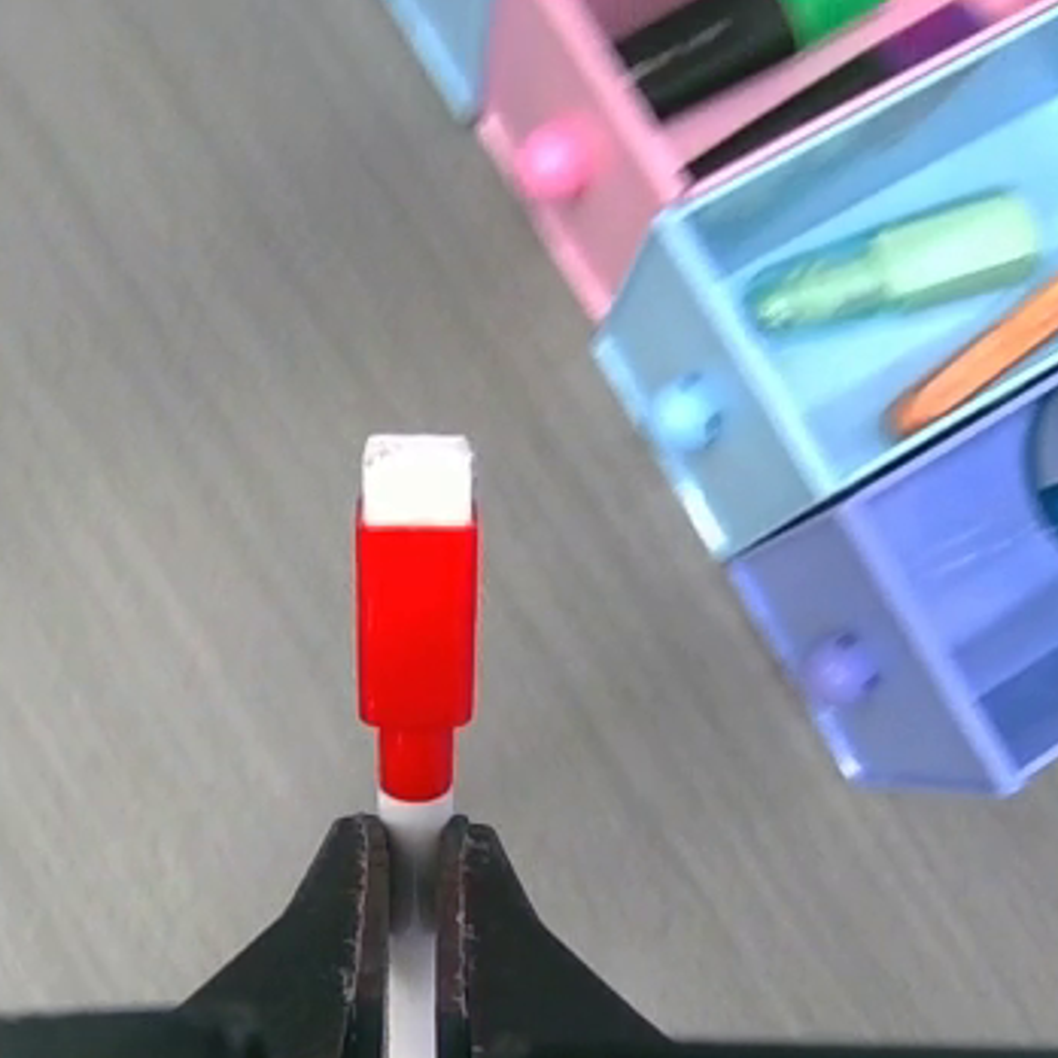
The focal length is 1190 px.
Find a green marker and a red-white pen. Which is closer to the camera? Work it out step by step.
Green marker: pixel (977, 244), depth ≈ 32.9 cm
Red-white pen: pixel (418, 548), depth ≈ 12.4 cm
Depths: 12.4 < 32.9
Closer to the camera: red-white pen
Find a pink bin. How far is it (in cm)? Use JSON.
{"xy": [594, 162], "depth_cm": 28.9}
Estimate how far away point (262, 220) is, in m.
0.334
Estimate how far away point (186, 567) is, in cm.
32.4
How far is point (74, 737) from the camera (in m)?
0.318
